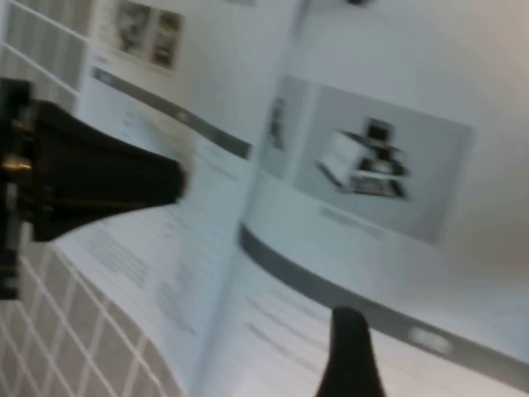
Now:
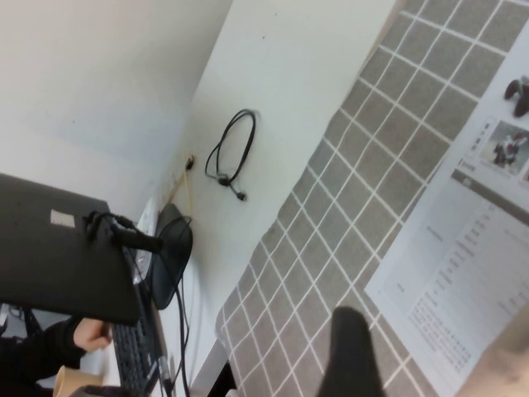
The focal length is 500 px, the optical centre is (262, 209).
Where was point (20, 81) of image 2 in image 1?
out of view
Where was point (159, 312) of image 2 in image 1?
out of view
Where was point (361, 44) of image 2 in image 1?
out of view
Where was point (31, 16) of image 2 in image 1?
out of view
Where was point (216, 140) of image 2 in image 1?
out of view
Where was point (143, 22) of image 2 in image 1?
out of view
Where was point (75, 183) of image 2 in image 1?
out of view
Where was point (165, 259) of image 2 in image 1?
out of view
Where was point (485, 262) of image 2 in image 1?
hidden
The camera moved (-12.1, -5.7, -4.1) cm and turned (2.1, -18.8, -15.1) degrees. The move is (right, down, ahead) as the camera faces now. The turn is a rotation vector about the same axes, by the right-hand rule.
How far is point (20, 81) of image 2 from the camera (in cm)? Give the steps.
Same point in image 1: out of view, so can't triangulate
Estimated depth ≈ 107.9 cm
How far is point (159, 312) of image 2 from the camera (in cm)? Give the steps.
Same point in image 1: out of view, so can't triangulate
Estimated depth ≈ 89.9 cm
